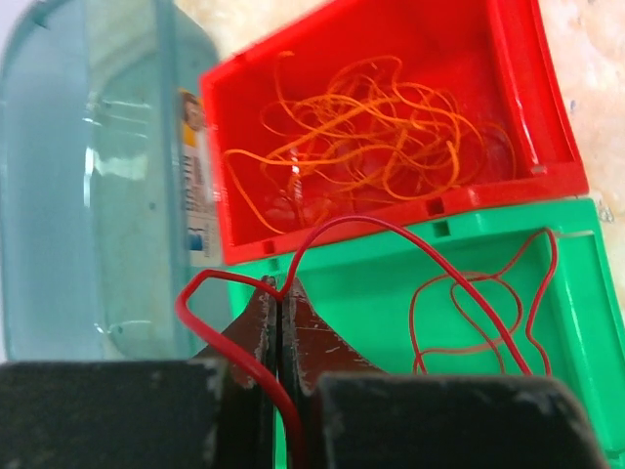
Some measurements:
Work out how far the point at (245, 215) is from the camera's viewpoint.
24.9 centimetres
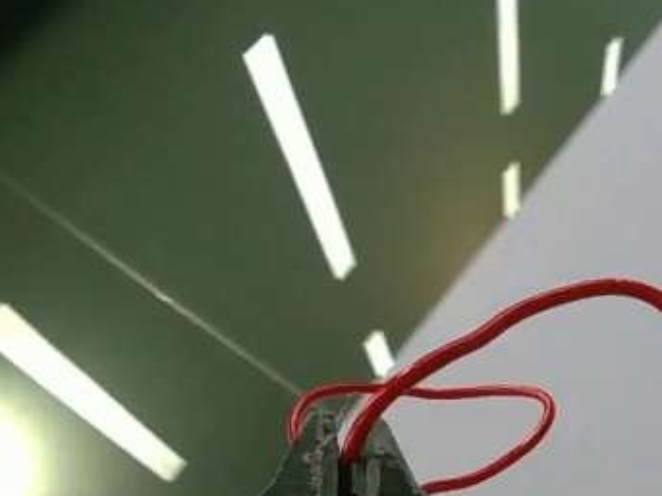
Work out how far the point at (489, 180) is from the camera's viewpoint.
134.8 centimetres
